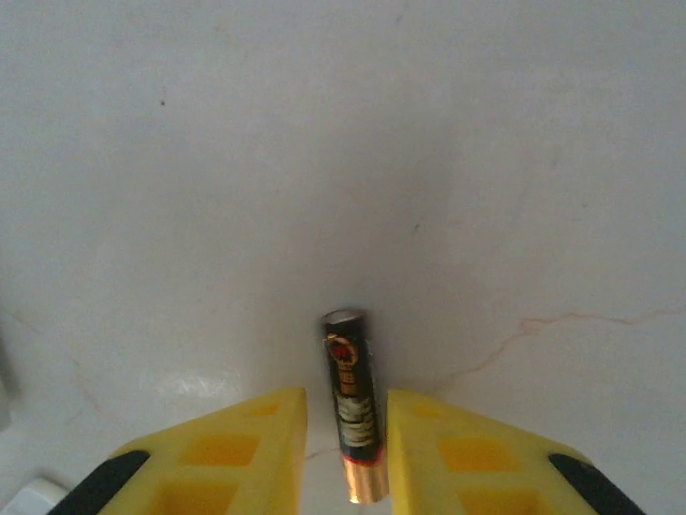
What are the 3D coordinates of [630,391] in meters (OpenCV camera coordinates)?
(0.064, 0.029, 0.091)

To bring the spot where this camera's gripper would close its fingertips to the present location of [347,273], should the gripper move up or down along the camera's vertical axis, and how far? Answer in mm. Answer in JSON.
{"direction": "up", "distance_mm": 30}

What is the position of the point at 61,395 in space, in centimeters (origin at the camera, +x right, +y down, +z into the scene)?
(-7.0, 3.4, 10.4)

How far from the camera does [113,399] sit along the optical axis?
10.3 cm

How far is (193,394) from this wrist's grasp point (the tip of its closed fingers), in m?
0.038

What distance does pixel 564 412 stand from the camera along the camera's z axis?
0.094 metres

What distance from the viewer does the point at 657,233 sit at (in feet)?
0.277

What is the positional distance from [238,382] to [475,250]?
0.062 metres

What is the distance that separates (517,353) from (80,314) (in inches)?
3.98

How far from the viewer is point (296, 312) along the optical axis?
9.4cm

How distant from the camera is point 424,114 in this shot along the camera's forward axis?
0.084m

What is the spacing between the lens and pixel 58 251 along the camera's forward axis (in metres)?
0.097

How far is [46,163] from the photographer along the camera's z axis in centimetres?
9.3

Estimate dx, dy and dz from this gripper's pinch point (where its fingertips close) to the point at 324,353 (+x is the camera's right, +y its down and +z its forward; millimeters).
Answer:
(-5, -12, 2)

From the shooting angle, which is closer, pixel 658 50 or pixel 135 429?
pixel 658 50

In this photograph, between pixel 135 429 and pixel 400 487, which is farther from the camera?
pixel 135 429

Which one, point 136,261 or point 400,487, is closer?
point 400,487

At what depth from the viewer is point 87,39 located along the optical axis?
0.284 ft

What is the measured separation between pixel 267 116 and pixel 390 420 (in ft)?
0.216

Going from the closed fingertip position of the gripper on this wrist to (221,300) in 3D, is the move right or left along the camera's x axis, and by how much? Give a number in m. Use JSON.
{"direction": "left", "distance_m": 0.028}

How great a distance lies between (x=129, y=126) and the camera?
0.293ft

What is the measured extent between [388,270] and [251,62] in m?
0.051

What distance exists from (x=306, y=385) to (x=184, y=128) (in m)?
0.063

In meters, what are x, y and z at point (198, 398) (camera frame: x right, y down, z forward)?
(-0.034, 0.034, 0.101)

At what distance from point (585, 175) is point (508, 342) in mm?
38
